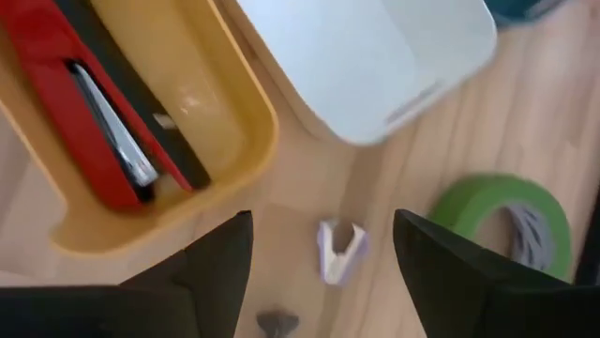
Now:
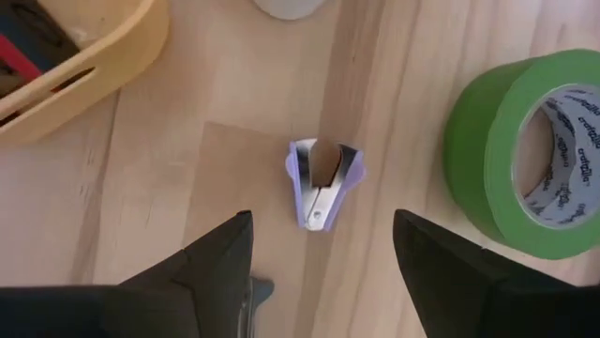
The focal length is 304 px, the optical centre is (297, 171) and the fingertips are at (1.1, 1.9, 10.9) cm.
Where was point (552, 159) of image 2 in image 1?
[513, 243]
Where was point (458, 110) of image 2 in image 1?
[440, 205]
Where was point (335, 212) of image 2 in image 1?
[346, 272]
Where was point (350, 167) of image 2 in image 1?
[359, 242]
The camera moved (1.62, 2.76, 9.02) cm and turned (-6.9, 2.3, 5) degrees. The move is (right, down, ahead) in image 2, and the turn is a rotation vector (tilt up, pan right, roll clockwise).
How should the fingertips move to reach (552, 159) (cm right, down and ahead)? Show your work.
Same point in image 1: (513, 243)
Lens distortion: small
Without the rotation = (513, 243) rotated by (6.9, -2.3, -5) degrees = (495, 186)
Disparity in x = 495 − 552 = -57 px
Pixels from centre = 495 − 297 = 198 px
Depth = (focal length × move right − pixels from centre × move ahead) ÷ disparity = (304 × 1.62 − 198 × 9.02) ÷ (-57) = (492.48 − 1785.96) ÷ (-57) = -1293.48 ÷ (-57) = 22.7 cm
Right of the camera ≈ 19.3 cm
Down from the camera ≈ -0.9 cm
Offset = (right, down, depth) − fingertips = (19.3, -0.9, 22.7) − (1.1, 1.9, 10.9) = (18.2, -2.8, 11.8) cm
Between the fingers? no
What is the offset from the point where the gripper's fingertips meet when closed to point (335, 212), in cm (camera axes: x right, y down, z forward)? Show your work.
Same point in image 1: (346, 272)
Lens distortion: small, but there's too little parallax to triangulate reliably
Depth ≈ 18.6 cm
Right of the camera = (x − centre x) × depth ÷ focal length = (335 − 297) × 18.6 ÷ 304 = 2.3 cm
Down from the camera = (y − centre y) × depth ÷ focal length = (212 − 171) × 18.6 ÷ 304 = 2.5 cm
Offset = (right, down, depth) − fingertips = (2.3, 2.5, 18.6) − (1.1, 1.9, 10.9) = (1.2, 0.6, 7.7) cm
Between the fingers? no
